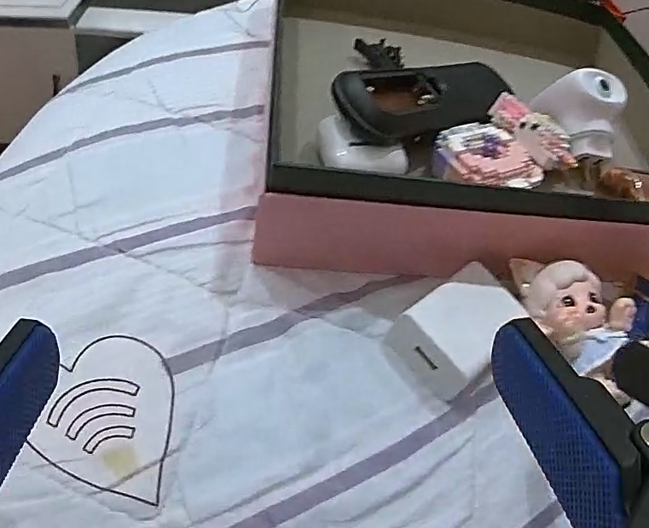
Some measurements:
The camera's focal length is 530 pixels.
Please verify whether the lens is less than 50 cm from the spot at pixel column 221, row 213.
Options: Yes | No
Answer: Yes
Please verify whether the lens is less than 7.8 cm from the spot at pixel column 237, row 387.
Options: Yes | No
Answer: No
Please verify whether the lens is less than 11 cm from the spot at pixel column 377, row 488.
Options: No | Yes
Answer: No
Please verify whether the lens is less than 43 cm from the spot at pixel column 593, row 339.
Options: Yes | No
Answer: Yes
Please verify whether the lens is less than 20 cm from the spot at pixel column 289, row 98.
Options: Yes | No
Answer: No
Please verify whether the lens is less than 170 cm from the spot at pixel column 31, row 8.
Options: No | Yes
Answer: Yes
